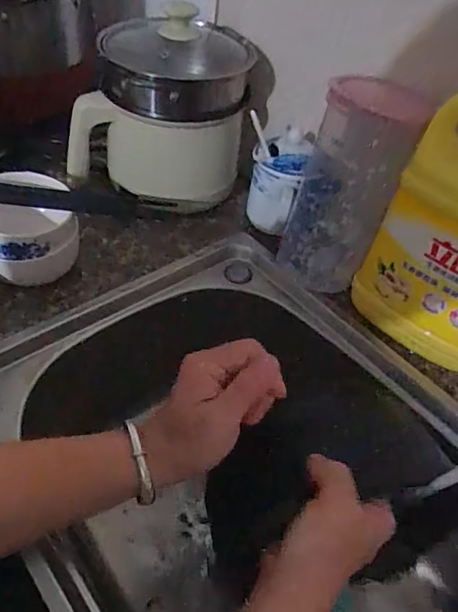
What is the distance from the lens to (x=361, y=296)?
1.609ft

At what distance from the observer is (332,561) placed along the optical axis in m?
0.271

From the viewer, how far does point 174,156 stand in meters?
0.553

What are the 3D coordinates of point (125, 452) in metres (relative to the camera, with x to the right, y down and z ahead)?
(-0.069, 0.098, 0.302)

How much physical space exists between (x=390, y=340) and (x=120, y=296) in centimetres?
28.1

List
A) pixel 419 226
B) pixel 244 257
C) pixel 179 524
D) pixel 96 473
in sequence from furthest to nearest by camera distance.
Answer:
pixel 244 257 → pixel 179 524 → pixel 419 226 → pixel 96 473

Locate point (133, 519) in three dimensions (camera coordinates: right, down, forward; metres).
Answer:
(-0.110, 0.245, 0.514)

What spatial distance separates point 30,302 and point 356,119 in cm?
35.1

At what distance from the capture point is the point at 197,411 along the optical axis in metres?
0.300

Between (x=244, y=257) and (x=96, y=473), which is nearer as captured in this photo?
(x=96, y=473)

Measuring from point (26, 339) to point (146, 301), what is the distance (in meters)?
0.130

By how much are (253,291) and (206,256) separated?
2.71 inches

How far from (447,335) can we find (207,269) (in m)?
0.261

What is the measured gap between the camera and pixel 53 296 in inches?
19.00

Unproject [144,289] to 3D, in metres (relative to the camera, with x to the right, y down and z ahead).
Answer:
(-0.093, -0.017, 0.505)

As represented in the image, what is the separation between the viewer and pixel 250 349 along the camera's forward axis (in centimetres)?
30.1

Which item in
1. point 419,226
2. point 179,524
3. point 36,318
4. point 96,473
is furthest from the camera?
point 179,524

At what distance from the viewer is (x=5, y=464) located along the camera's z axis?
29.0cm

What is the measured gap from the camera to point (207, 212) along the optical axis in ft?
2.023

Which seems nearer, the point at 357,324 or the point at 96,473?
the point at 96,473

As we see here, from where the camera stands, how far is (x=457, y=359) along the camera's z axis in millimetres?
458

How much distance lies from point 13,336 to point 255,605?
1.033 ft

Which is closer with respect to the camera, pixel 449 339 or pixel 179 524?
pixel 449 339
